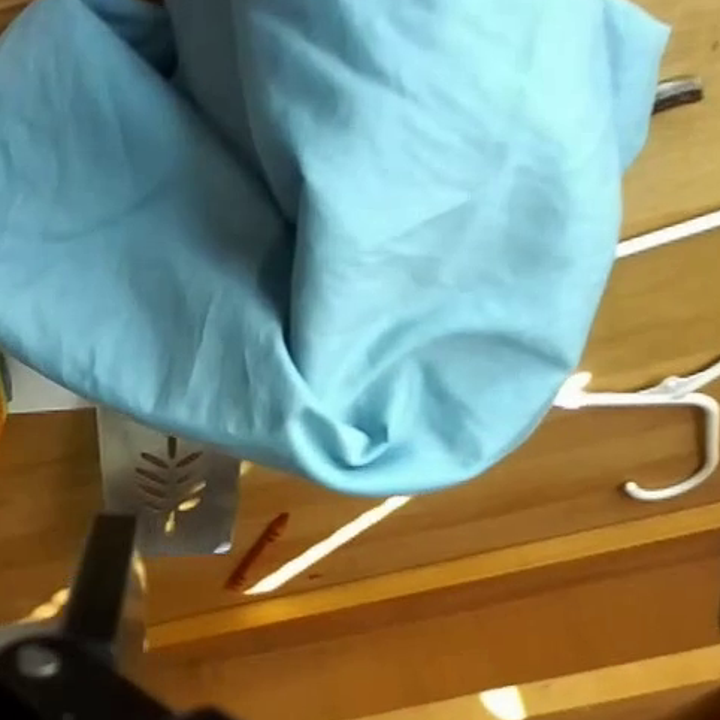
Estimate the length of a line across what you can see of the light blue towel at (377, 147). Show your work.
Actual size ≈ 22.0 cm
Edges: (14, 24), (618, 230)
Apparent size = √((618 − 14)² + (230 − 24)²) = 638 px
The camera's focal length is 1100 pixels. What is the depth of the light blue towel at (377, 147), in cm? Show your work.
Depth = focal length × actual size / apparent size = 1100 × 22.0 / 638 = 37.9 cm
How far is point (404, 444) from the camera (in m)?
0.36
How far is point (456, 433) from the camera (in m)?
0.36
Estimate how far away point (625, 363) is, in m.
0.60
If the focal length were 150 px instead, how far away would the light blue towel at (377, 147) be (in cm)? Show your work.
Depth = focal length × actual size / apparent size = 150 × 22.0 / 638 = 5.2 cm
